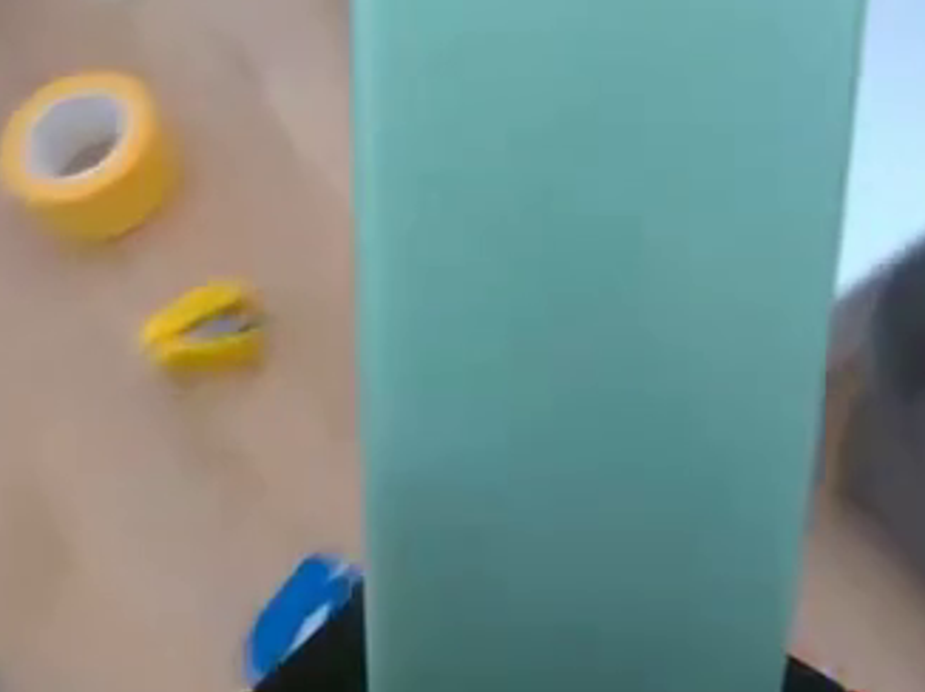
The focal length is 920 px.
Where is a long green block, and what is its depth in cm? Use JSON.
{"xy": [602, 80], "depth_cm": 5.1}
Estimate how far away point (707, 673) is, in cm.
6.1
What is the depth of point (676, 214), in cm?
5.3
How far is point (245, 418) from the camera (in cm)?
30.9
